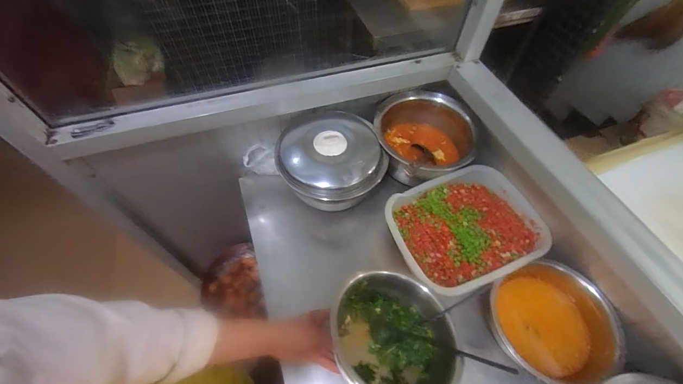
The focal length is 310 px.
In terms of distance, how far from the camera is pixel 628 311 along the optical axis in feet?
1.87

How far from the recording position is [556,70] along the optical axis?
1726 mm

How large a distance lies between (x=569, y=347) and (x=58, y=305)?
0.82 m

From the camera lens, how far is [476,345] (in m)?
0.62

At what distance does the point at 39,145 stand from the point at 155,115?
0.21 m

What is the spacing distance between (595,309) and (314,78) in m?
0.76

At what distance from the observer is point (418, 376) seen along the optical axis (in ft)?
1.81

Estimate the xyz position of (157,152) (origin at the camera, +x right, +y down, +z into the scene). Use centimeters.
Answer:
(-43.9, -9.4, 73.8)

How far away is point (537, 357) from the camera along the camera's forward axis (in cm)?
59.8

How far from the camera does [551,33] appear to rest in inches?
63.44

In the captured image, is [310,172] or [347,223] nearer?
[310,172]

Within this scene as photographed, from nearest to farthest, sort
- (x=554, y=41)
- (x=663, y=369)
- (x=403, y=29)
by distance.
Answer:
(x=663, y=369) → (x=403, y=29) → (x=554, y=41)

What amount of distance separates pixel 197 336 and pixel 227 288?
780 millimetres

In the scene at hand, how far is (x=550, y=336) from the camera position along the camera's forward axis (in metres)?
0.62

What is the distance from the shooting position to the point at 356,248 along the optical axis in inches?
31.36

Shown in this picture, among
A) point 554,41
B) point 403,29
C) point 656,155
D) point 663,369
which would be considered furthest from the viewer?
point 554,41

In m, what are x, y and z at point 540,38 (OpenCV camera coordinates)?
(1.064, -0.823, 1.653)

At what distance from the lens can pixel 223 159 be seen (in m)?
0.82

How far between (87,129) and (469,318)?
0.85 meters

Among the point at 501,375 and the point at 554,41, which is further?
the point at 554,41

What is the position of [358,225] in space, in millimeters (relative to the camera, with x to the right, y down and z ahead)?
(43, 87, 802)

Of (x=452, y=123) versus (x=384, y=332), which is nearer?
(x=384, y=332)

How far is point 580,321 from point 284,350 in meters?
0.58
